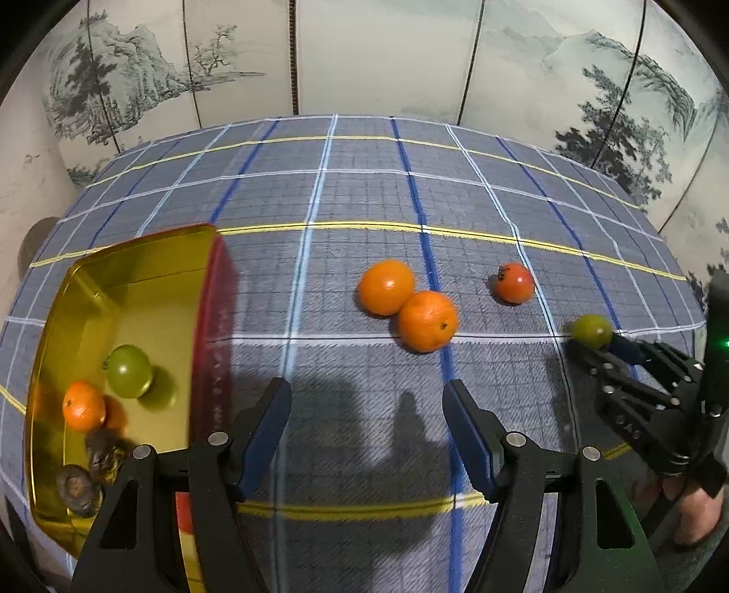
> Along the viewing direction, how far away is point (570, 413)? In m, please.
0.157 m.
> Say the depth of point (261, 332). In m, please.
0.181 m.
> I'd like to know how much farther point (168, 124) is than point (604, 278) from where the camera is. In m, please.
0.503 m.
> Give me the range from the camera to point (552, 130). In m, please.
0.595 m.
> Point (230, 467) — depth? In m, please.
0.063 m.
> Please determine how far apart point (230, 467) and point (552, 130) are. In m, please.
1.017 m.
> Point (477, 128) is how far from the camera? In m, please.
0.692 m.
